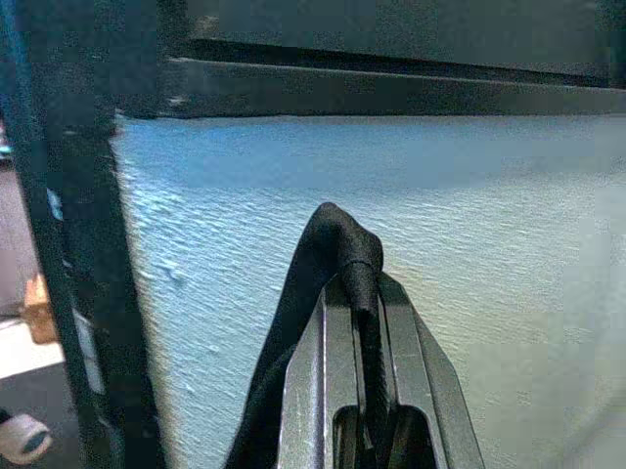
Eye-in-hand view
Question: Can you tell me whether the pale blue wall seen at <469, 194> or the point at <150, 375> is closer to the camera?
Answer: The point at <150, 375>.

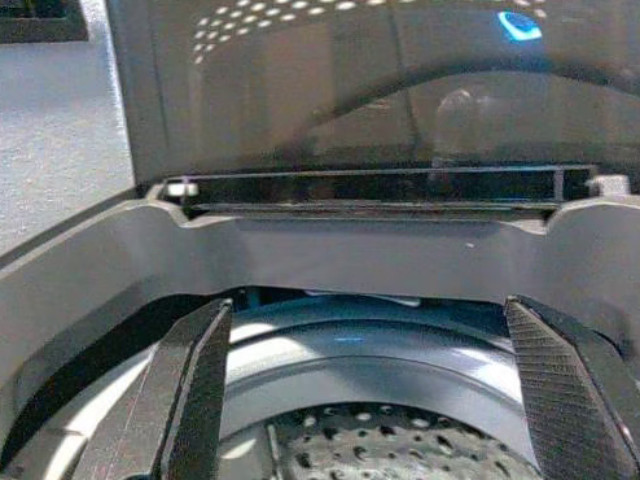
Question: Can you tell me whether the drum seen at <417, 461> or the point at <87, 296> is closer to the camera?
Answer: The point at <87, 296>.

